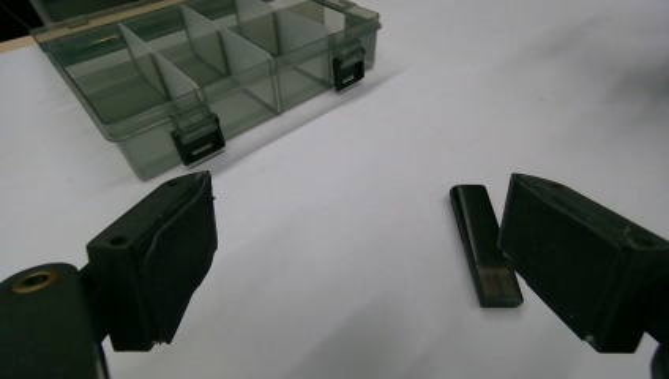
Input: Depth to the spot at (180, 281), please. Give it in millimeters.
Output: 77 millimeters
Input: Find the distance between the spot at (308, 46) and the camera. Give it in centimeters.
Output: 22 centimeters
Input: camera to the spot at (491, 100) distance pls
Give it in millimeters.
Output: 245 millimeters
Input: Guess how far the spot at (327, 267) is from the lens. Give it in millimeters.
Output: 155 millimeters
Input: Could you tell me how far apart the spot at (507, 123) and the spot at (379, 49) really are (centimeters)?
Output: 13 centimeters
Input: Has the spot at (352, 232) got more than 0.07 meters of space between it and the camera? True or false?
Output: true
